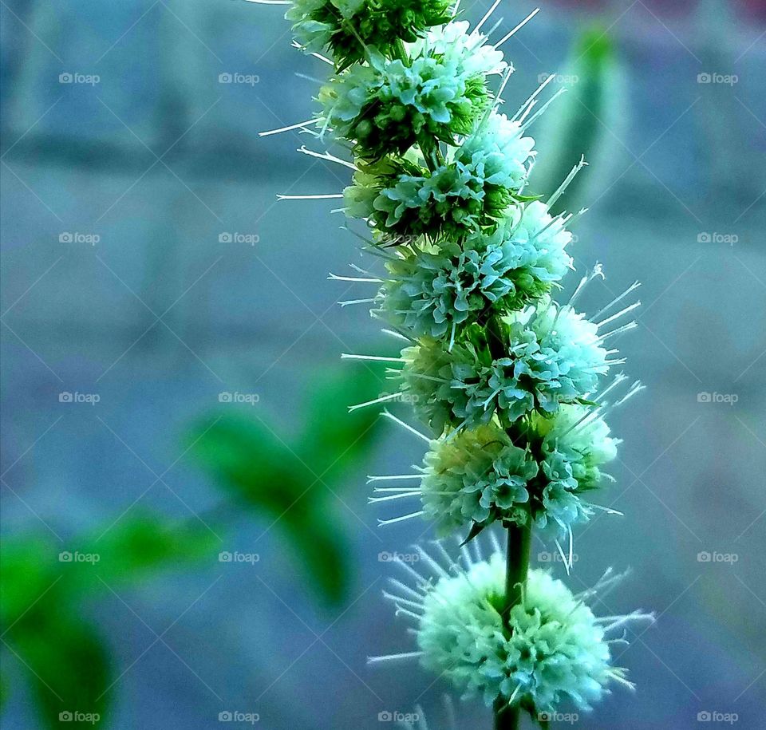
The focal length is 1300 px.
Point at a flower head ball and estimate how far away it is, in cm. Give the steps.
Position in the image: (519, 646)
Endpoints: (385, 596), (625, 670)
Span in the image = √((625 - 385)² + (670 - 596)²) = 251 px
Real span ≈ 1.4 cm
Distance from the camera = focal length · real span / span in the image = 1300 · 1.4 / 251 = 7.3 cm
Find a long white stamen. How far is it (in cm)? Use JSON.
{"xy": [310, 197], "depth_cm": 7.0}
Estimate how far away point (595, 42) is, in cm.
10.1
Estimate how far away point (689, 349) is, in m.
0.10
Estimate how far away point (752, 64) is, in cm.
10.1
